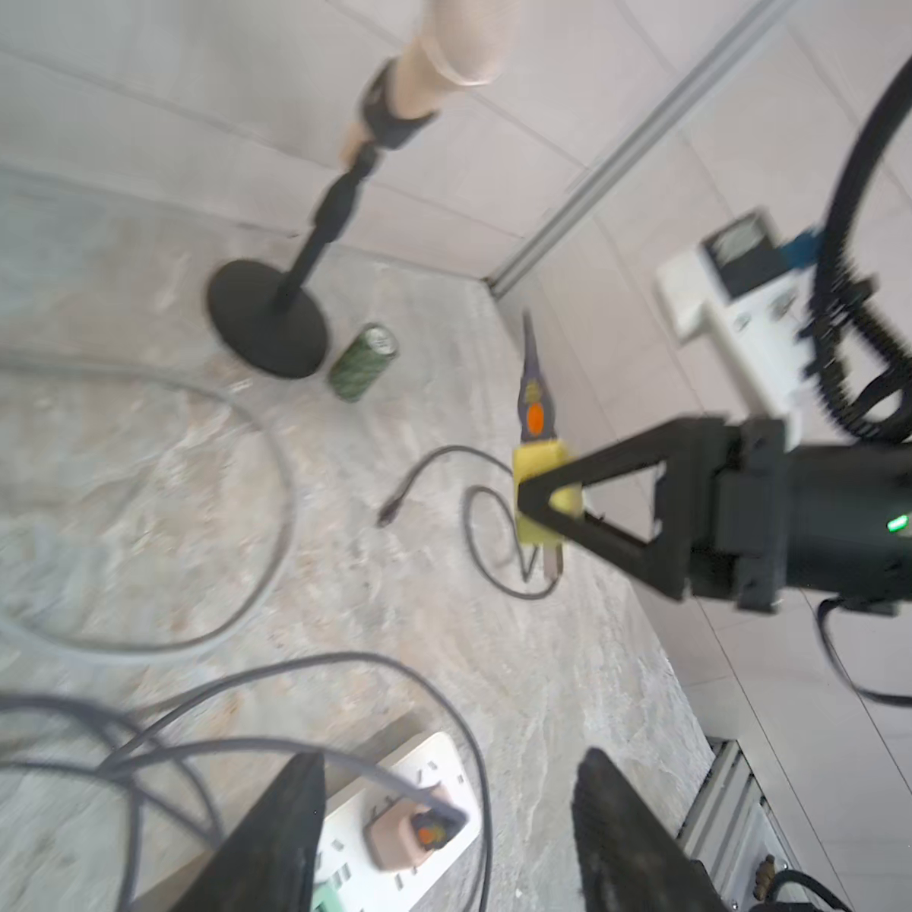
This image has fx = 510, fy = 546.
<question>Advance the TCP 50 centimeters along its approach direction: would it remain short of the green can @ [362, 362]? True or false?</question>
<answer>false</answer>
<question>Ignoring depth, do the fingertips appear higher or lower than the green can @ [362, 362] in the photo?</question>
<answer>lower</answer>
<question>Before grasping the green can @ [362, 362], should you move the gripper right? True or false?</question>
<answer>false</answer>
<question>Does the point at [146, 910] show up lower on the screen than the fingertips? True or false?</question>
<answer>true</answer>
